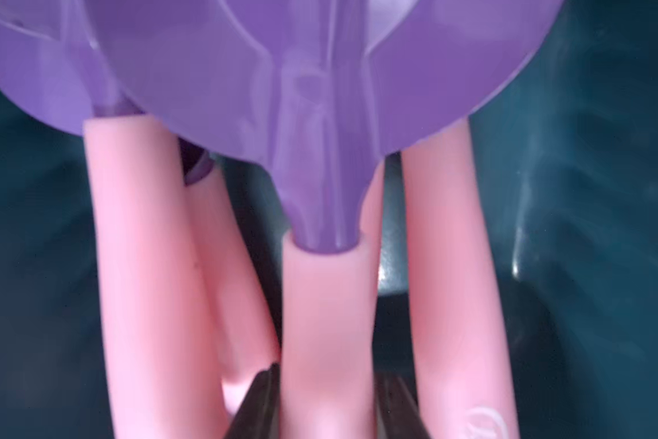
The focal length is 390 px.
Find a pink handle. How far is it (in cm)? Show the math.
Pixel: (461, 349)
Edge pixels: (411, 324), (501, 312)
Size in pixels = √((501 - 411)² + (324 - 312)²) = 91 px
Physical size ≈ 2.2 cm
Depth = focal length × physical size / size in pixels = 390 × 2.2 / 91 = 9.4 cm
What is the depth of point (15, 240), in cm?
9.8
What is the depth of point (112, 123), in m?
0.075
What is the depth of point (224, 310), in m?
0.109
